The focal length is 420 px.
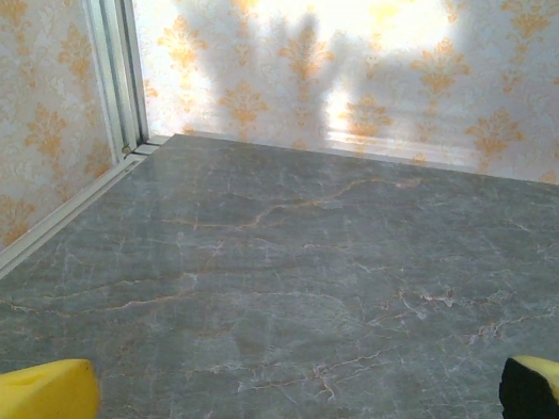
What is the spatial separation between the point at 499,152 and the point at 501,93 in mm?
67

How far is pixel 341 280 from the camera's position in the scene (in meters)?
0.29

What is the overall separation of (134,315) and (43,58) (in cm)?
27.5

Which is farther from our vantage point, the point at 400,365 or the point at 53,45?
the point at 53,45

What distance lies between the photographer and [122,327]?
248mm

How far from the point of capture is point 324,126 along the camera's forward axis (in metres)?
0.49

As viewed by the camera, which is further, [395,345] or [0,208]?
[0,208]

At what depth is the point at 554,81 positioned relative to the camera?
41.7cm

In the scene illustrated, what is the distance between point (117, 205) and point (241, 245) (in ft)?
0.41

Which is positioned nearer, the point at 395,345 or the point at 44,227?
the point at 395,345

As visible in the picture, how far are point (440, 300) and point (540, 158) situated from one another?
10.88 inches

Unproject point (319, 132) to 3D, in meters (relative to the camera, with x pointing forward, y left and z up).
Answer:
(0.499, -0.047, 0.090)

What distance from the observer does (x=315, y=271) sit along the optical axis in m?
0.30

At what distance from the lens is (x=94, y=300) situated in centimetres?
26.8

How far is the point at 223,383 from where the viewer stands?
218mm

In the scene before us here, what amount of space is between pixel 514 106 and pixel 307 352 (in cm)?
35.9

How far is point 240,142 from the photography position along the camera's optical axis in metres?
0.50

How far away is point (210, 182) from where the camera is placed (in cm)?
40.9

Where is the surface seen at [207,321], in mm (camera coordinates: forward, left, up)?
(256, 44, -69)

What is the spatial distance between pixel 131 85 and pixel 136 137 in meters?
0.06

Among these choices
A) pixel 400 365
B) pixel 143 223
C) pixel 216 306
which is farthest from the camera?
pixel 143 223

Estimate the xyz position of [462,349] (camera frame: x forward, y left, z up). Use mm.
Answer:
(243, -109, -83)

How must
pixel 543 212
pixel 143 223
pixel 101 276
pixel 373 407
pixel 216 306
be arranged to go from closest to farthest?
pixel 373 407, pixel 216 306, pixel 101 276, pixel 143 223, pixel 543 212
